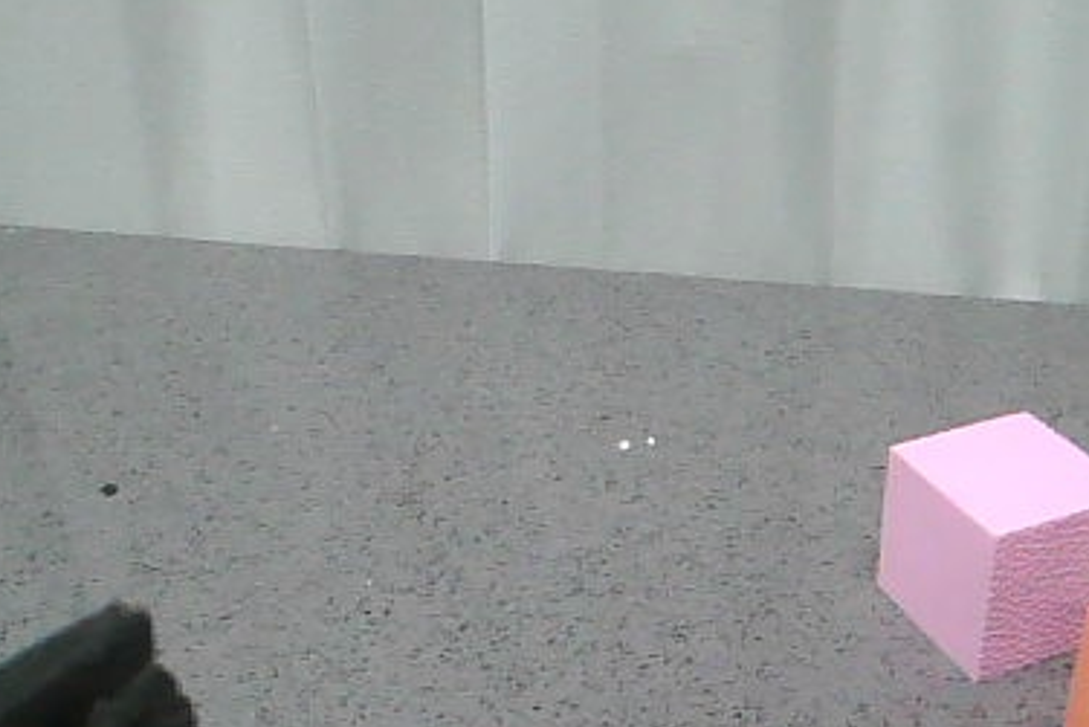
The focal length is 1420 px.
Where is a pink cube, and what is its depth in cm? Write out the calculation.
Pixel: (1009, 525)
Edge pixels: (914, 617), (1082, 449)
Size in pixels = √((1082 - 914)² + (617 - 449)²) = 238 px
Physical size ≈ 8.2 cm
Depth = focal length · physical size / size in pixels = 1420 · 8.2 / 238 = 48.9 cm
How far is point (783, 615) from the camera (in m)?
0.504
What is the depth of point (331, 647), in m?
0.479
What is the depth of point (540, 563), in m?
0.527
